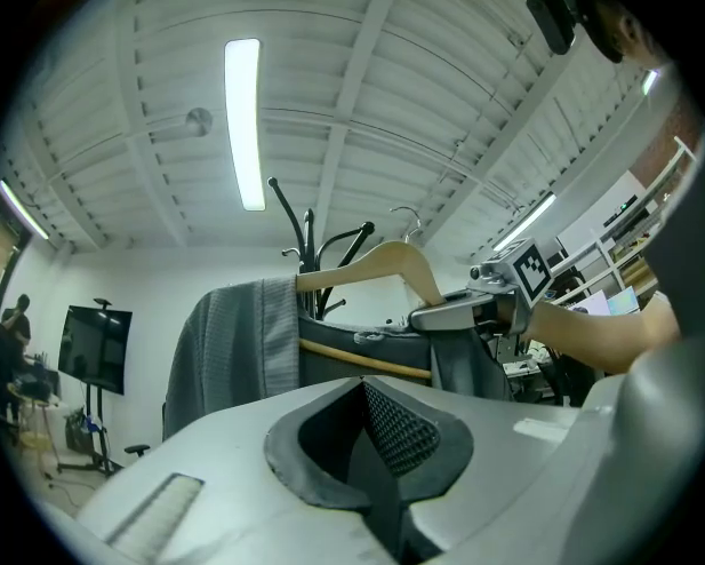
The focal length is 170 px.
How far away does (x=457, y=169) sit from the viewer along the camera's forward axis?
119.0 cm

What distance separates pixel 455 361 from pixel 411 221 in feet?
7.147

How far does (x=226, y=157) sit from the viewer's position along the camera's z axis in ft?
3.585

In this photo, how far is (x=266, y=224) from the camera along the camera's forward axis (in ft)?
5.966

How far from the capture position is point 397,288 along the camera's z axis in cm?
198.5

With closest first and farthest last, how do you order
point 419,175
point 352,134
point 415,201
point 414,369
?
point 414,369, point 352,134, point 419,175, point 415,201

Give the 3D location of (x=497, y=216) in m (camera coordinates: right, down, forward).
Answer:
(2.172, -1.003, 2.037)

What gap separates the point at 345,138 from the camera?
1.170m

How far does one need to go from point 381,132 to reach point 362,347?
1.611 meters

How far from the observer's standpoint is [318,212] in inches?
62.92

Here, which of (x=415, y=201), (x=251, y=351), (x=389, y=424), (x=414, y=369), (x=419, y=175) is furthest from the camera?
(x=415, y=201)

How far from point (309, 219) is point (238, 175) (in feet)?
3.163

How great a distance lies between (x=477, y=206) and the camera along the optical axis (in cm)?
188.0

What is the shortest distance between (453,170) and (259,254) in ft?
7.525

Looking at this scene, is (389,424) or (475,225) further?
(475,225)

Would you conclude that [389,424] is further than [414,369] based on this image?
No

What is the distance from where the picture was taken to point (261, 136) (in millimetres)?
1029

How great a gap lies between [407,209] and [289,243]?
147.5 cm

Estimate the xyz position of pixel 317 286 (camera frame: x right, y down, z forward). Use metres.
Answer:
(-0.040, 0.005, 0.194)

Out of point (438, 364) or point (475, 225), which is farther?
point (475, 225)

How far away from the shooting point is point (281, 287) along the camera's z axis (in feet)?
0.576

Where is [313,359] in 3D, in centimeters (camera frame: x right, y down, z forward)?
(-4.0, 7.9, 16.5)

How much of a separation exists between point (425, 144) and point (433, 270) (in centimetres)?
148.4
